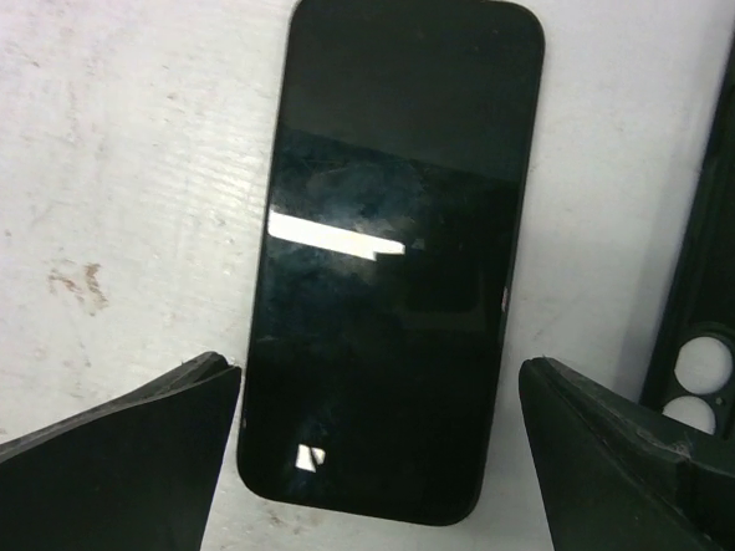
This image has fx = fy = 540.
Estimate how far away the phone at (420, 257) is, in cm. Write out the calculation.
True size ≈ 7.1 cm
Edges: (264, 235), (510, 270)
Size in the image = √((510 - 264)² + (270 - 235)²) = 248 px
Depth = focal length × true size / size in the image = 540 × 7.1 / 248 = 15.5 cm
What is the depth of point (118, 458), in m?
0.09
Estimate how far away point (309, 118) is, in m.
0.15
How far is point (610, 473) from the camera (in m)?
0.09
